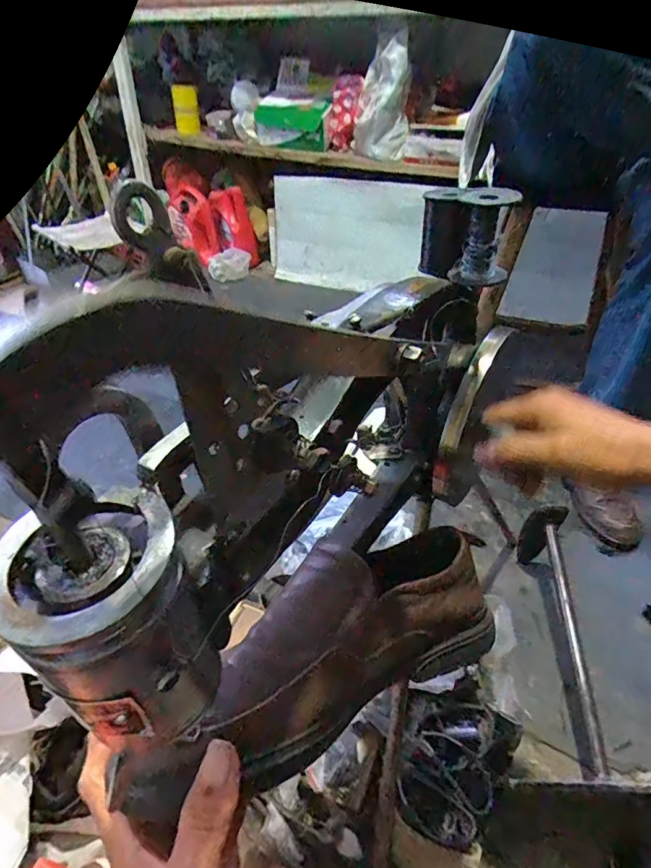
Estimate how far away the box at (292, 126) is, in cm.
139.7
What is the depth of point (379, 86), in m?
1.19
